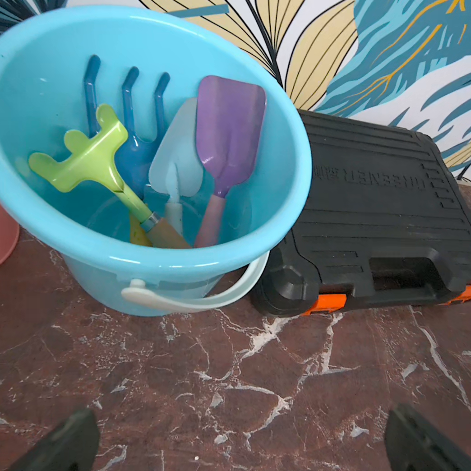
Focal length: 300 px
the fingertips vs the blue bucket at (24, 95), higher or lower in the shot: lower
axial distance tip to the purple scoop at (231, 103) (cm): 24
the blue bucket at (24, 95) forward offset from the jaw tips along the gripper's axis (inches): 6
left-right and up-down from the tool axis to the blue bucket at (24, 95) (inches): 6 to the left and 3 up
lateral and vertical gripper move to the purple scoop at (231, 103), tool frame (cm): 1 to the left and 7 up
